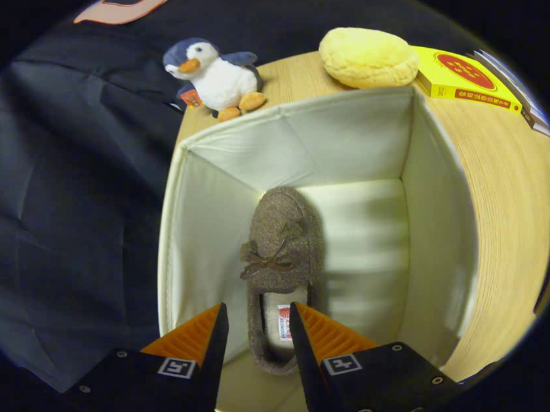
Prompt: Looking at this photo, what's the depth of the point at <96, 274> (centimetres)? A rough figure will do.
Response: Close to 46 cm.

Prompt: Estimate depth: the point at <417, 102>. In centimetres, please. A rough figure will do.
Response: Looks like 9 cm.

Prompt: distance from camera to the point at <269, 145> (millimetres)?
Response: It's about 171 mm away.

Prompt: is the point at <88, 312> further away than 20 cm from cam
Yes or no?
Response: yes

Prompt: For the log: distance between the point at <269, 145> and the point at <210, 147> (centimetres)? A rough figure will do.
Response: It's about 5 cm.

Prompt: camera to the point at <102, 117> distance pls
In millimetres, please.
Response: The point at <102, 117> sits about 527 mm away.

